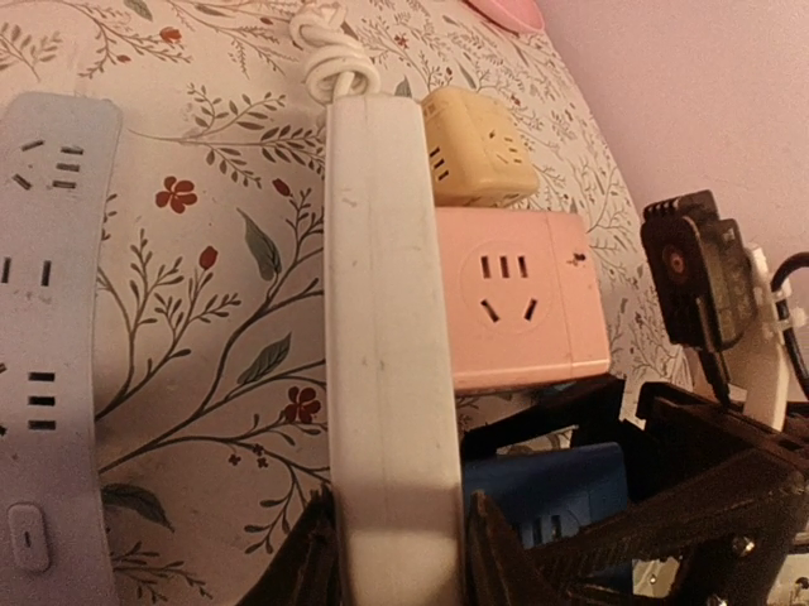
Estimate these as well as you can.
**Question:** Which sideways direction should the gripper take to stay clear of the white socket strip seen at x=57, y=139?
**Answer:** Right

**Question:** Moving the white socket strip seen at x=57, y=139 horizontally to reach the white power strip seen at x=392, y=403: right or left?
**Answer:** Right

**Question:** Using the white power strip seen at x=392, y=403 as the anchor, which vertical direction in the image is the white socket strip seen at x=57, y=139? Answer up or down.
**Answer:** Up

